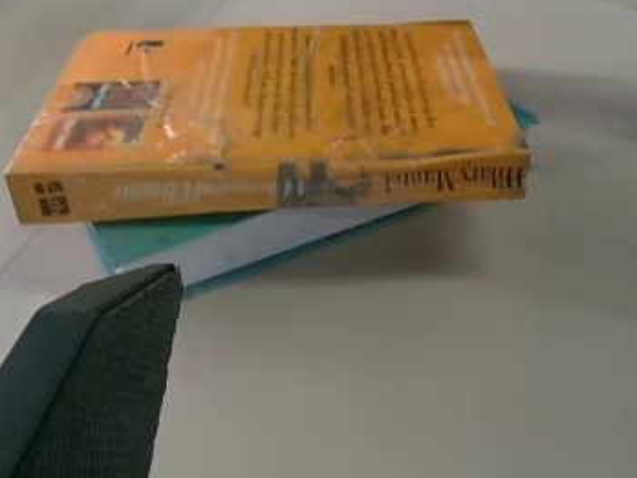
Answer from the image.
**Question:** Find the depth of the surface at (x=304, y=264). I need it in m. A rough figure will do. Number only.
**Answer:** 0.34

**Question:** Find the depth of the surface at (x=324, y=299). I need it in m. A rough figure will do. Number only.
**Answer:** 0.33

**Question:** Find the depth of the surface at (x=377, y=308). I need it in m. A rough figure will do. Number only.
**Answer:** 0.32

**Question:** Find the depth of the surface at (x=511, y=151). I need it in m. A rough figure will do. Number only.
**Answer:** 0.31

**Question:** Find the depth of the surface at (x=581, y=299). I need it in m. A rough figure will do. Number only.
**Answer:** 0.32

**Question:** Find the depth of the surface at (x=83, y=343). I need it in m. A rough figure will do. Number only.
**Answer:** 0.07

